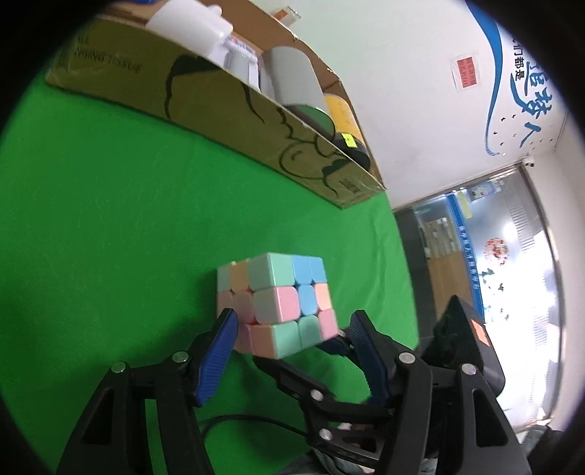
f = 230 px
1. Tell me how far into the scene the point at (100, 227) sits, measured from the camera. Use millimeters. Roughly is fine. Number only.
98
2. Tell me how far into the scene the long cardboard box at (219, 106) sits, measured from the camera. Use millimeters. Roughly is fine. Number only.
143
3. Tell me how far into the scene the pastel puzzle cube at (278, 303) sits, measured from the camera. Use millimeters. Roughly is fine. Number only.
113
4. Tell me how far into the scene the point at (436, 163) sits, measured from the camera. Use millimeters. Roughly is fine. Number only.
1565
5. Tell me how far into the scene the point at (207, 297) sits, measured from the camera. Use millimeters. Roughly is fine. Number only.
148
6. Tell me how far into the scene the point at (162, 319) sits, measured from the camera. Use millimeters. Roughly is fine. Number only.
119
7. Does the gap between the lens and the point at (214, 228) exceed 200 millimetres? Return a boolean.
false
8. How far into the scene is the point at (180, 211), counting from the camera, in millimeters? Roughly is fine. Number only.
147
